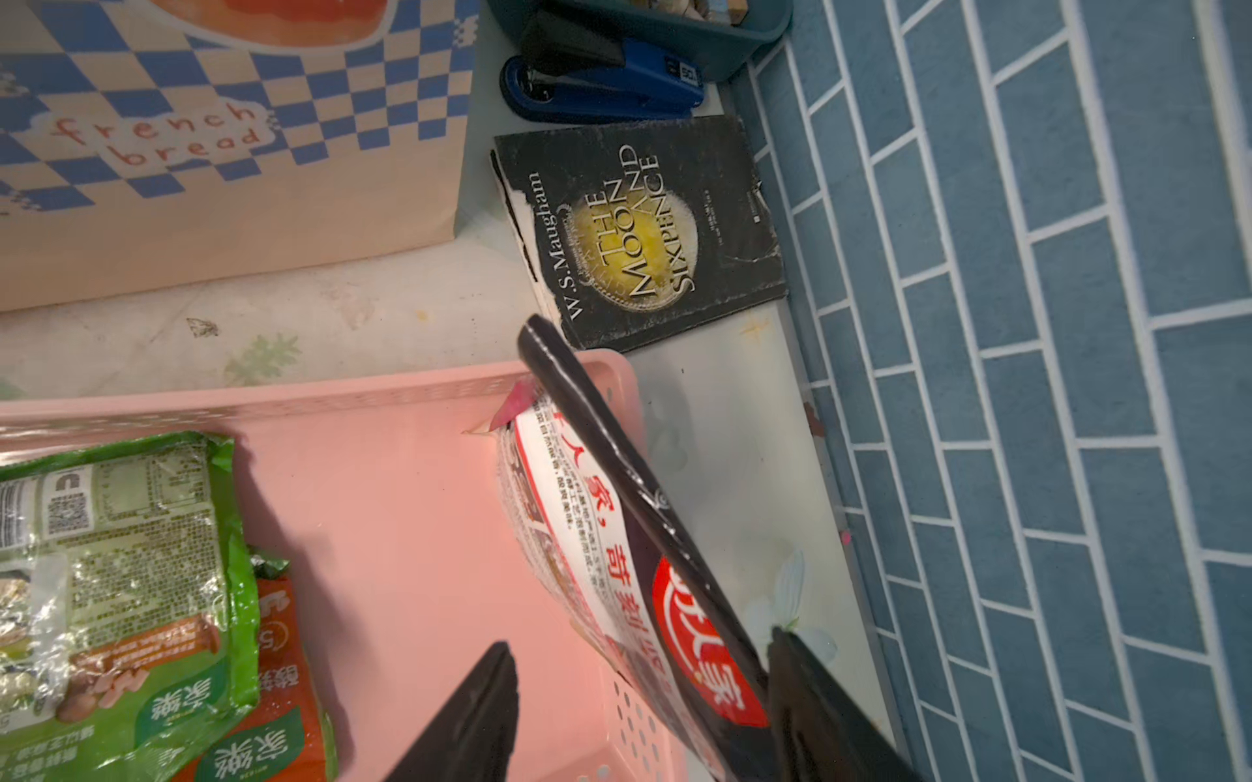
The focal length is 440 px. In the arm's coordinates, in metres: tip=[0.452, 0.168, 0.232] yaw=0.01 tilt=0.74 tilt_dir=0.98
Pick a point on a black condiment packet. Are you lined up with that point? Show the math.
Black condiment packet: pixel (610, 535)
Spot straight below the gripper: (555, 588)
Offset right in the picture ≈ 0.003 m
Offset up in the picture ≈ 0.021 m
Picture right, in the arm's axes = (cos(yaw), sin(yaw)) = (cos(0.01), sin(0.01)) = (1.000, 0.010)
Picture up, in the arm's axes = (-sin(yaw), cos(yaw)) = (-0.010, 1.000)
Move = offset right * picture right + offset up * picture up = 0.003 * (1.000, 0.010) + 0.021 * (-0.010, 1.000) = (0.003, 0.021) m
New position = tip + move = (0.452, 0.168) + (0.003, 0.021) = (0.455, 0.189) m
Distance to move = sqrt(0.003^2 + 0.021^2) = 0.021 m
Lined up (within 0.02 m)? 0.021 >= 0.02, so no
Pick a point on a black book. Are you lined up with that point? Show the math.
Black book: pixel (644, 231)
Spot straight below the gripper: (555, 588)
Offset right in the picture ≈ 0.109 m
Offset up in the picture ≈ 0.208 m
Picture right, in the arm's axes = (cos(yaw), sin(yaw)) = (cos(0.01), sin(0.01)) = (1.000, 0.010)
Picture up, in the arm's axes = (-sin(yaw), cos(yaw)) = (-0.010, 1.000)
Move = offset right * picture right + offset up * picture up = 0.109 * (1.000, 0.010) + 0.208 * (-0.010, 1.000) = (0.107, 0.209) m
New position = tip + move = (0.452, 0.168) + (0.107, 0.209) = (0.559, 0.377) m
Distance to move = sqrt(0.107^2 + 0.209^2) = 0.235 m
Lined up (within 0.02 m)? 0.235 >= 0.02, so no
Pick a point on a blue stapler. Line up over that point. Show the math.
Blue stapler: pixel (604, 88)
Spot straight below the gripper: (555, 588)
Offset right in the picture ≈ 0.064 m
Offset up in the picture ≈ 0.290 m
Picture right, in the arm's axes = (cos(yaw), sin(yaw)) = (cos(0.01), sin(0.01)) = (1.000, 0.010)
Picture up, in the arm's axes = (-sin(yaw), cos(yaw)) = (-0.010, 1.000)
Move = offset right * picture right + offset up * picture up = 0.064 * (1.000, 0.010) + 0.290 * (-0.010, 1.000) = (0.061, 0.291) m
New position = tip + move = (0.452, 0.168) + (0.061, 0.291) = (0.513, 0.459) m
Distance to move = sqrt(0.061^2 + 0.291^2) = 0.297 m
Lined up before the move (within 0.02 m)? 0.297 >= 0.02, so no
